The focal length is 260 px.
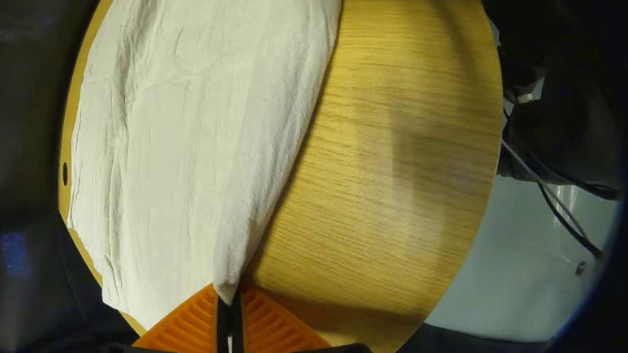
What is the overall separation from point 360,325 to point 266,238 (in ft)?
0.229

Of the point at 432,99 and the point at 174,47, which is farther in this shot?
the point at 174,47

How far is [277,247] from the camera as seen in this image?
0.124 meters

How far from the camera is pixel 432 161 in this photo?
0.092 metres

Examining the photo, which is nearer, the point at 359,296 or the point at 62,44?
the point at 359,296

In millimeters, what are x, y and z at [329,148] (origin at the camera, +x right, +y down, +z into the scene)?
(7, -13, 111)

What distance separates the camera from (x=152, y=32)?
0.170 meters

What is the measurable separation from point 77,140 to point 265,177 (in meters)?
0.355

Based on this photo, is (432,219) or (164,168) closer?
(432,219)

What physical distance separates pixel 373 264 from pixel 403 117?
2.65 inches

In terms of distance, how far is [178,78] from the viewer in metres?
0.151

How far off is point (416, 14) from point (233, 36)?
0.105m

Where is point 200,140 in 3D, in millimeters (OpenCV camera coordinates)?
(-66, -25, 142)

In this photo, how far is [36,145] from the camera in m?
0.327

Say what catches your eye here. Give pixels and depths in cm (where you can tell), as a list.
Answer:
- pale floor [511, 277]
- wooden table [389, 123]: 9.9 cm

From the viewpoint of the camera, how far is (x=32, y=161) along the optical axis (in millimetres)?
322

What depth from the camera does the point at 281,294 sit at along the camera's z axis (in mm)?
124

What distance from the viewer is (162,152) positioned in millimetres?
159
